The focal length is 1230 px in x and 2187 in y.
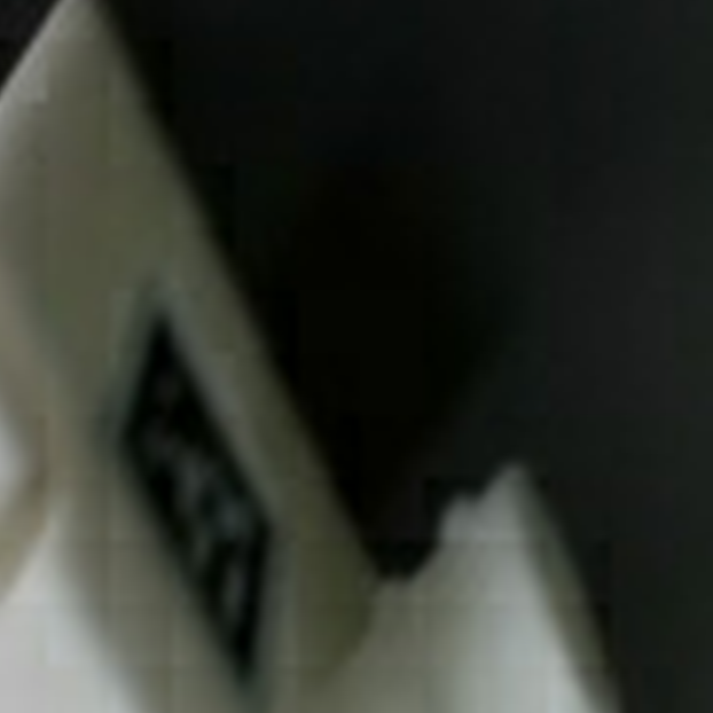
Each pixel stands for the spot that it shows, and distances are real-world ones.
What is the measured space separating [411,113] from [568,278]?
23mm

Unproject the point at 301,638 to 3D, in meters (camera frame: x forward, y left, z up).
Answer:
(0.139, 0.006, -0.018)

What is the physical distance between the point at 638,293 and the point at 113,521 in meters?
0.073

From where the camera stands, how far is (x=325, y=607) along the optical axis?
0.147 meters

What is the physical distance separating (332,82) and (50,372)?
5.1 centimetres

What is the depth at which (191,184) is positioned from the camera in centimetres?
15.5

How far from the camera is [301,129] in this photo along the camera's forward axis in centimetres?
15.3

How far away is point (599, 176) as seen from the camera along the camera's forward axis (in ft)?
0.503

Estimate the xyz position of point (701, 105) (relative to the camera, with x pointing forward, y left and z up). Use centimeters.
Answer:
(15.1, -4.1, 1.7)

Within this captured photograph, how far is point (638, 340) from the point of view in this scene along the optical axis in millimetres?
158

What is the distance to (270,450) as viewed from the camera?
0.491 ft

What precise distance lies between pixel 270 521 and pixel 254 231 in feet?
0.078

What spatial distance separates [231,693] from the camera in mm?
121

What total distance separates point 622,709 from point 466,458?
0.101ft

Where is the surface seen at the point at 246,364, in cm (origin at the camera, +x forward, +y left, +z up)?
(15.2, 1.4, -0.1)

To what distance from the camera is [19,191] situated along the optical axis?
118mm

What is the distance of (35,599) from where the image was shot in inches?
4.07
